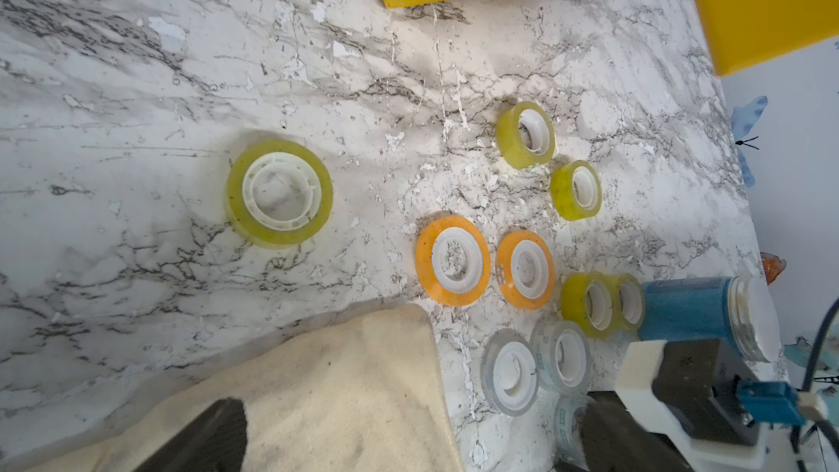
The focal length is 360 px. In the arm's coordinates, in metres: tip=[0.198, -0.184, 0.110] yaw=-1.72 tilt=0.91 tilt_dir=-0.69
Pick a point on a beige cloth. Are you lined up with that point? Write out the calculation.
Beige cloth: pixel (339, 415)
Where the gripper would land if it went straight down: (308, 378)
Error right in the picture ≈ 0.018 m
Error up in the picture ≈ -0.018 m
Picture right, in the arm's axes = (cos(yaw), sin(yaw)) = (cos(-1.72), sin(-1.72)) = (-0.149, -0.989)
Picture up, in the arm's axes = (-sin(yaw), cos(yaw)) = (0.989, -0.149)
Move = error right × picture right + error up × picture up = 0.018 × (-0.149, -0.989) + (-0.018) × (0.989, -0.149) = (-0.020, -0.015) m
New position = tip + move = (0.198, -0.184) + (-0.020, -0.015) = (0.178, -0.199) m
Distance to move = √((-0.020)² + (-0.015)²) = 0.025 m
Lined up (within 0.02 m)? 0.025 ≥ 0.02, so no
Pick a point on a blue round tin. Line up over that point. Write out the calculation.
Blue round tin: pixel (691, 303)
Where the gripper would land if it went straight down: (308, 378)
Error right in the picture ≈ 0.305 m
Error up in the picture ≈ 0.037 m
Picture right, in the arm's axes = (cos(yaw), sin(yaw)) = (cos(-1.72), sin(-1.72)) = (-0.149, -0.989)
Picture up, in the arm's axes = (-sin(yaw), cos(yaw)) = (0.989, -0.149)
Move = error right × picture right + error up × picture up = 0.305 × (-0.149, -0.989) + 0.037 × (0.989, -0.149) = (-0.009, -0.307) m
New position = tip + move = (0.198, -0.184) + (-0.009, -0.307) = (0.189, -0.491) m
Distance to move = √((-0.009)² + (-0.307)²) = 0.307 m
Lined up before the move (within 0.02 m)? 0.307 ≥ 0.02, so no
